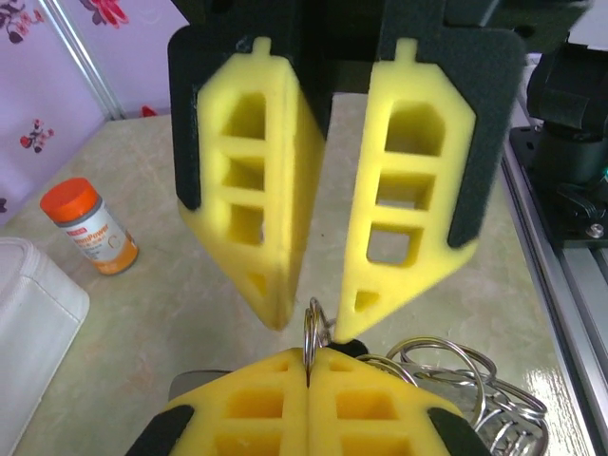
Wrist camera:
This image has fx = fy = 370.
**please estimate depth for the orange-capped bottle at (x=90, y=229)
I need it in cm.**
~39.0 cm.

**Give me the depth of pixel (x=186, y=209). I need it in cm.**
~8.7 cm.

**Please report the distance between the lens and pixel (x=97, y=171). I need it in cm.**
~63.3 cm.

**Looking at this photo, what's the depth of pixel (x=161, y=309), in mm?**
~389 mm.

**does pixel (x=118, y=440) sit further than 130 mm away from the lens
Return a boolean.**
True

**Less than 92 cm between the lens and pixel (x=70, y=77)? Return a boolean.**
True

